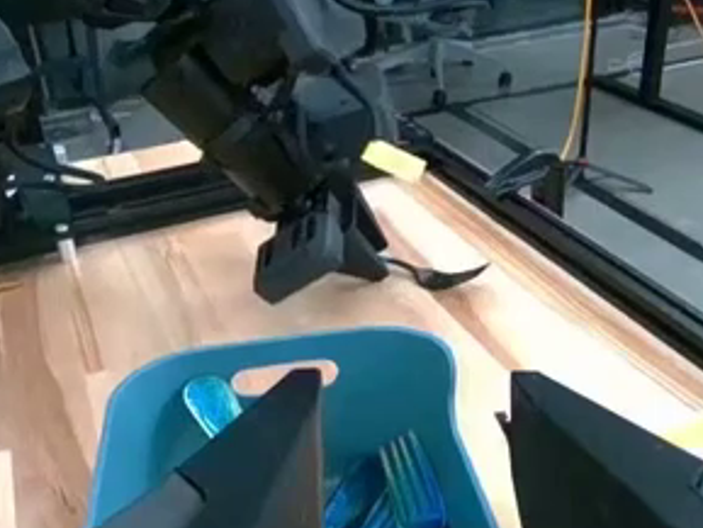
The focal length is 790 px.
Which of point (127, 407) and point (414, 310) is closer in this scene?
point (127, 407)

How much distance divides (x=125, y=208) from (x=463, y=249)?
0.892ft

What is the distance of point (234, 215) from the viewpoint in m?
0.642

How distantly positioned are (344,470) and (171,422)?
0.084m

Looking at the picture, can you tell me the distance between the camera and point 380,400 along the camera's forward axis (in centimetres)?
35.9

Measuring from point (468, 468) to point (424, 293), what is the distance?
0.721 feet

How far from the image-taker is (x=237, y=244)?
60.0 centimetres

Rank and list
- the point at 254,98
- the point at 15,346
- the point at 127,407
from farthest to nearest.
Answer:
the point at 15,346 > the point at 254,98 > the point at 127,407

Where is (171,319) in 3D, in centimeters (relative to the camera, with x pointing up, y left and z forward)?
(-3.6, 11.7, 51.4)

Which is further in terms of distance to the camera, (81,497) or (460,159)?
(460,159)

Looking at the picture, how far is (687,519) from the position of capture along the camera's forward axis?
6.4 centimetres

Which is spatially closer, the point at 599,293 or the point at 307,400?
the point at 307,400

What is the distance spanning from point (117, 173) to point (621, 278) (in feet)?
1.464

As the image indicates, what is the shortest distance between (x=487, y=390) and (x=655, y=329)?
115 millimetres

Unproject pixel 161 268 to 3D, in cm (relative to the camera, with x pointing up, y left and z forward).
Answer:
(-0.3, 13.7, 57.2)

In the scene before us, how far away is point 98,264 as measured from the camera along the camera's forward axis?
58.3 centimetres

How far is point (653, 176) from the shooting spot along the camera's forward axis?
8.812 feet

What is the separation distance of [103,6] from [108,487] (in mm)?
263

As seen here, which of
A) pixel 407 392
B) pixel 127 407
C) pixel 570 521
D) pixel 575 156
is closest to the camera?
pixel 570 521

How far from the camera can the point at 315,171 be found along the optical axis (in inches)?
18.65

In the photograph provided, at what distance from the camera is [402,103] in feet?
11.070

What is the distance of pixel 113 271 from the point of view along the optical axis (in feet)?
1.875

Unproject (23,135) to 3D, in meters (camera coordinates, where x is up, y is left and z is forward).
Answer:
(0.097, 0.248, 0.592)
